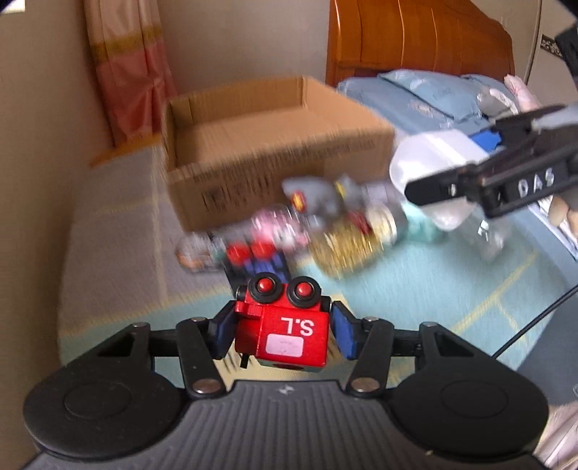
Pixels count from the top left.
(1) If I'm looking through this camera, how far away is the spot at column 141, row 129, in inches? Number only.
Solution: 26.9
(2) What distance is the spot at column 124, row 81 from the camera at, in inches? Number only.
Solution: 22.6
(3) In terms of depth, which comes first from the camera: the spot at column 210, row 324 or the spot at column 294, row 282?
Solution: spot at column 210, row 324
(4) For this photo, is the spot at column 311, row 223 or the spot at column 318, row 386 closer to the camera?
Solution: spot at column 318, row 386
